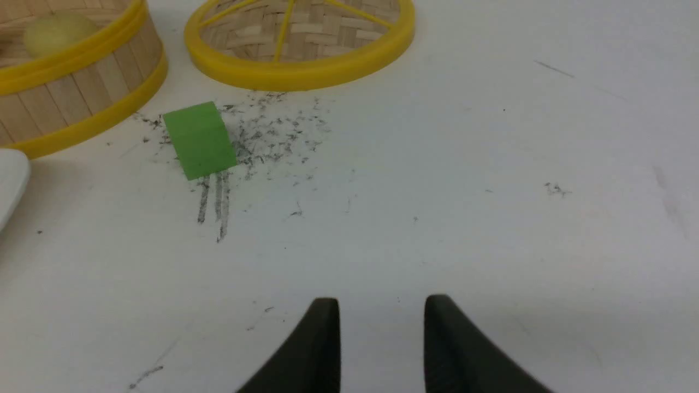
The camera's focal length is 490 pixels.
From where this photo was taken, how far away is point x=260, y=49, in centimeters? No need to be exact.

That's 42cm.

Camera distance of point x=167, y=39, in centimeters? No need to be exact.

It's roughly 49cm from the lens.

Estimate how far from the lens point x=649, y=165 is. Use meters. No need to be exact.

Its depth is about 0.31m.

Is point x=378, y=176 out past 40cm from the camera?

No.

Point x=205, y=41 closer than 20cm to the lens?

No.

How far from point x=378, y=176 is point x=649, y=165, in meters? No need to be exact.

Around 0.17m, point to point.

